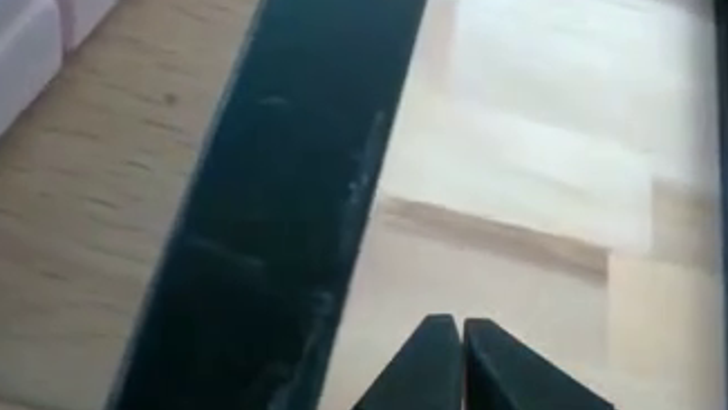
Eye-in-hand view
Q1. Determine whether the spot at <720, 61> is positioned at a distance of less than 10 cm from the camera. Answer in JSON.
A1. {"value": false}

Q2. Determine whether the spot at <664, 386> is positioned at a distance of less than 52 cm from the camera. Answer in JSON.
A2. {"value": true}

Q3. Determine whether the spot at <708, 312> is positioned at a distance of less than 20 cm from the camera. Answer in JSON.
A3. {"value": false}

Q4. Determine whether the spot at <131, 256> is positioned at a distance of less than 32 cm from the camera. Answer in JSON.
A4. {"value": true}

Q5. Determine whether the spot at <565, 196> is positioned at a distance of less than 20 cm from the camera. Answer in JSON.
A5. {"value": false}

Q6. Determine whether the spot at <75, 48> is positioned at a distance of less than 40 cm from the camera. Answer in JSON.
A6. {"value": true}

